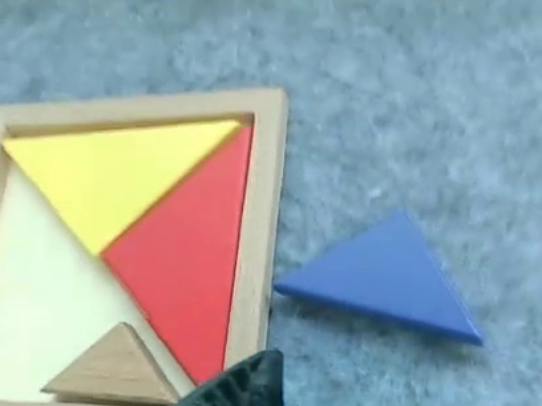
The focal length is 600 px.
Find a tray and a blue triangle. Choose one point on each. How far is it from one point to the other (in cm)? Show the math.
Tray: at (266, 201), depth ≈ 19.8 cm
Blue triangle: at (384, 279), depth ≈ 17.9 cm
Gap across the image ≈ 4.5 cm
Depth gap = 19.8 - 17.9 = 1.9 cm
Total distance = √(gap across the image² + depth gap²) = √(4.5² + 1.9²) = 4.9 cm
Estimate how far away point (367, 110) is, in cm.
21.1
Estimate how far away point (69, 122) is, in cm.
22.5
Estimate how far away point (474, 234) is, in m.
0.188
